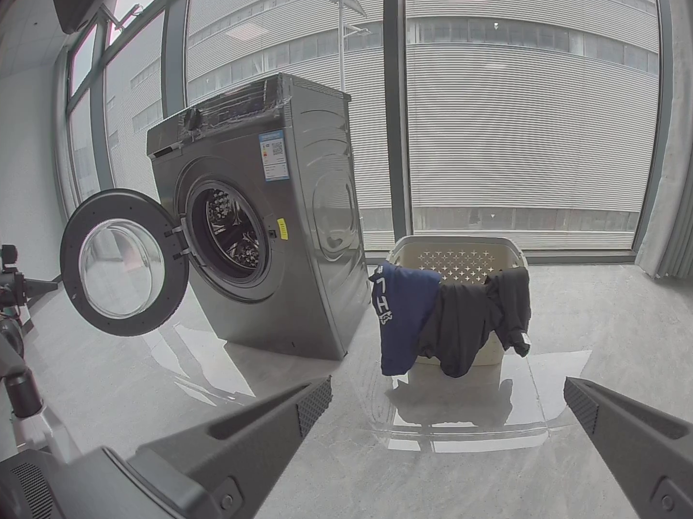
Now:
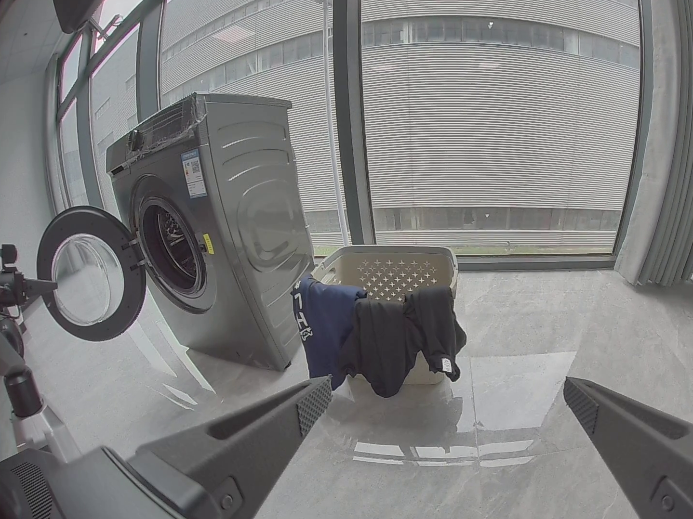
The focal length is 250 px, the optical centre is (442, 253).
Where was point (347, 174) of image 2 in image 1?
[393, 169]
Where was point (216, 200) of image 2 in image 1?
[296, 184]
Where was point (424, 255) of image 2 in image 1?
[483, 245]
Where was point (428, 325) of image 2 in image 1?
[510, 304]
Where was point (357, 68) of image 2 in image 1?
[403, 64]
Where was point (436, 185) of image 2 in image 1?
[475, 182]
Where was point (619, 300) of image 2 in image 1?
[642, 291]
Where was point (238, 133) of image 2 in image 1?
[313, 120]
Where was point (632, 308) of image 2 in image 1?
[654, 297]
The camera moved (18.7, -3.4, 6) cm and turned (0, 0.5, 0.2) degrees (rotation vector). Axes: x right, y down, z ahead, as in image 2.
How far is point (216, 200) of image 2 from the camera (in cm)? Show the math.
Same point in image 1: (296, 184)
Lens distortion: too large to triangulate
Depth by eye ≈ 45.3 cm
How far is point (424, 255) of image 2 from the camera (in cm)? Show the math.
Same point in image 1: (483, 245)
Lens distortion: small
With the camera's turn undone = (483, 245) rotated by (0, -0.5, -0.2) degrees = (481, 245)
Shift in x = 481 - 424 = 57 px
Pixels from centre = 481 - 442 = 39 px
Depth = (focal length * move right - pixels from centre * move ahead) / shift = (250 * 18.7 - 39 * 6) / 57 = (4675 - 234) / 57 = 4441 / 57 = 77.9 cm
